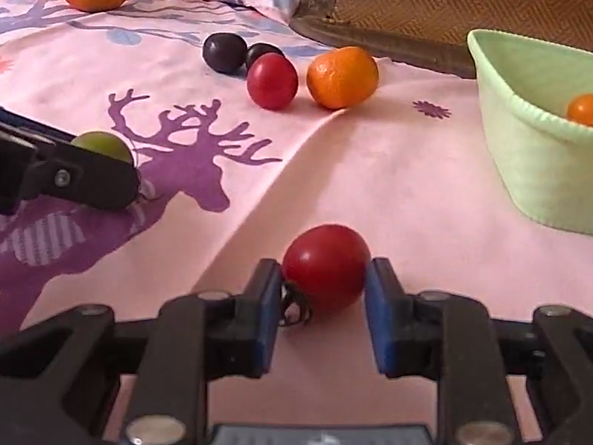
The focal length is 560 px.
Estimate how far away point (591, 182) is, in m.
0.21
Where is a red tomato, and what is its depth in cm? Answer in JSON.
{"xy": [324, 267], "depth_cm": 14.1}
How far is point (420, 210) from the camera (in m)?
0.23
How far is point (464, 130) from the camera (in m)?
0.32
